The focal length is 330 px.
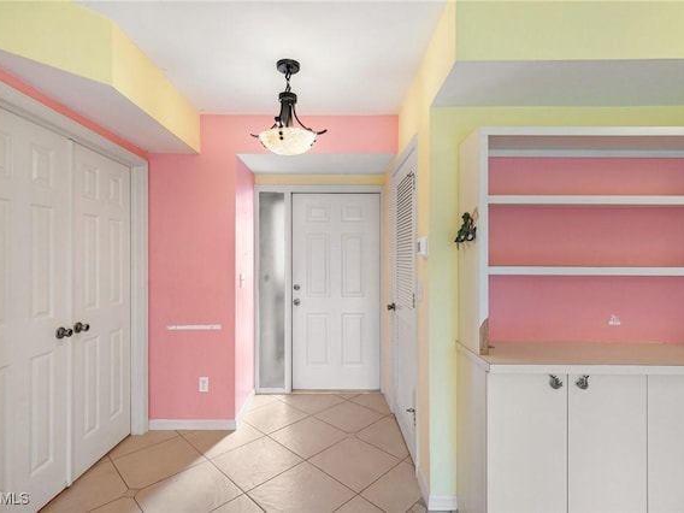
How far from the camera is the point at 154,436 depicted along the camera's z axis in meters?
2.46

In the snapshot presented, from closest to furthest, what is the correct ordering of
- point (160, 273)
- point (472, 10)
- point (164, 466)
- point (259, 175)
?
point (472, 10) < point (164, 466) < point (160, 273) < point (259, 175)

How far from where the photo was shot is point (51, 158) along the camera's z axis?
177 centimetres

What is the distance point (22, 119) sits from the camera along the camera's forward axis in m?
1.59

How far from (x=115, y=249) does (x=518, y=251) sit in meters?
2.61

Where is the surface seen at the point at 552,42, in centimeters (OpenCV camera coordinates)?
(85, -86, 137)

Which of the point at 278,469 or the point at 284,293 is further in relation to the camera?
the point at 284,293

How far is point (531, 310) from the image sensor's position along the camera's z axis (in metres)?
1.83

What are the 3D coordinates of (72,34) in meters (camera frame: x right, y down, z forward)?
(-1.18, -0.98, 1.42)

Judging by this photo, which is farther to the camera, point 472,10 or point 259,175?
point 259,175

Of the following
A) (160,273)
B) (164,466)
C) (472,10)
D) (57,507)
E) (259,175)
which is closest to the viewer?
(472,10)

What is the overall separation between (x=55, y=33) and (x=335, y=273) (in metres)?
2.52

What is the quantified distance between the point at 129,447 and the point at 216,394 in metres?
0.65

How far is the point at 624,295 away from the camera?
1.83 m

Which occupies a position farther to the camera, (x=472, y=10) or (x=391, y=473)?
(x=391, y=473)

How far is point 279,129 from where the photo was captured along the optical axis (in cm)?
181

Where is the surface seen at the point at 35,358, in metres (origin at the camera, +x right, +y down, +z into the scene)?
(-1.59, 0.53, 1.67)

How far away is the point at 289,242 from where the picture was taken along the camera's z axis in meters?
3.27

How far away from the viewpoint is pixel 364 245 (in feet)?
10.9

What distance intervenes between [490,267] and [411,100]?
125 cm

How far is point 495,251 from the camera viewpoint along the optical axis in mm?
1833

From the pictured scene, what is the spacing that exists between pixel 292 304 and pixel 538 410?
229 centimetres

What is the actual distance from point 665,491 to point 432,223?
1477mm
